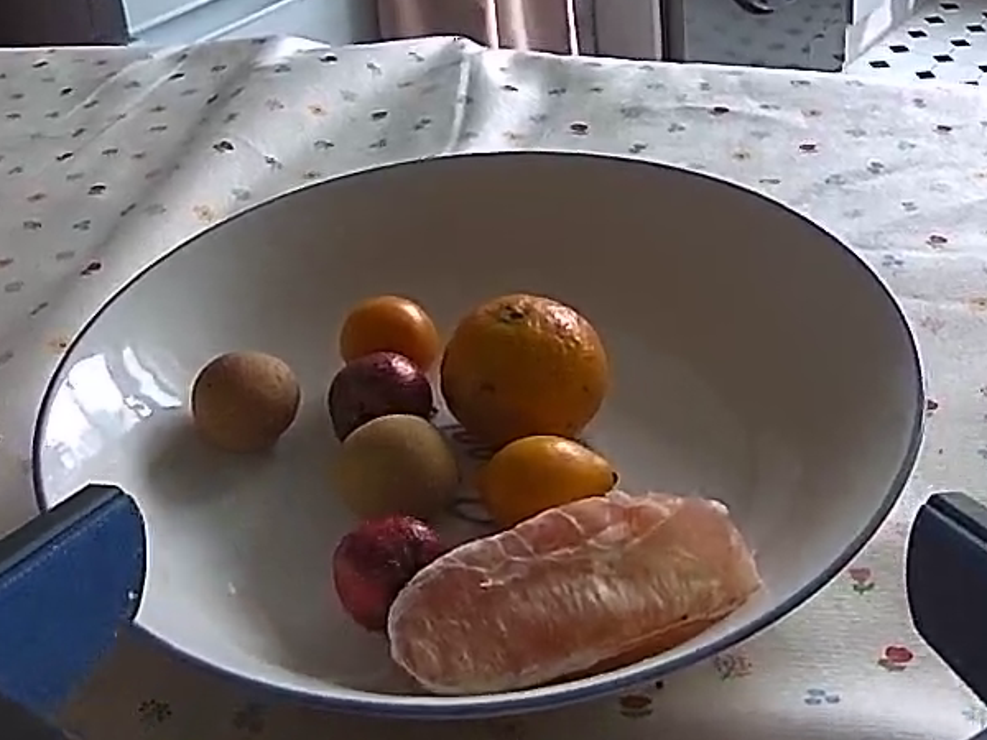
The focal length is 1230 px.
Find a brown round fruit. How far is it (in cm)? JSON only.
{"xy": [242, 400], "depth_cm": 30.2}
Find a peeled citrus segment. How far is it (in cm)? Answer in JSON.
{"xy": [609, 578], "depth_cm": 23.5}
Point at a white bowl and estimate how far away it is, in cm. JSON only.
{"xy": [764, 356], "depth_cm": 30.8}
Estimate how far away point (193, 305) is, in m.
0.334
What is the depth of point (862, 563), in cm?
26.7
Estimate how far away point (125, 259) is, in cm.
39.8
